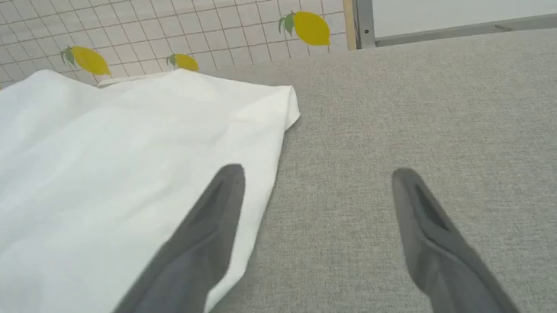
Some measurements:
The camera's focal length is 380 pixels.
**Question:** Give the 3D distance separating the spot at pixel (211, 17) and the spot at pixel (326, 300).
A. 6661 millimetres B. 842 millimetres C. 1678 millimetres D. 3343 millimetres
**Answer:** B.

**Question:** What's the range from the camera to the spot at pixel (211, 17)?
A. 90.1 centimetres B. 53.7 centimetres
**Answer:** A.

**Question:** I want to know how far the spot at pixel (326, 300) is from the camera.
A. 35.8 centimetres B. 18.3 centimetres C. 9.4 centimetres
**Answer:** B.

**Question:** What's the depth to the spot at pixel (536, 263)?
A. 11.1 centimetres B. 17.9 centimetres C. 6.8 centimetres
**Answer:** B.

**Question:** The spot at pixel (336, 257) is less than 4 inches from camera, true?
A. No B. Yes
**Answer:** A.

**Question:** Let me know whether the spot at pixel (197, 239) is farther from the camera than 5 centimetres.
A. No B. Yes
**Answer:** B.

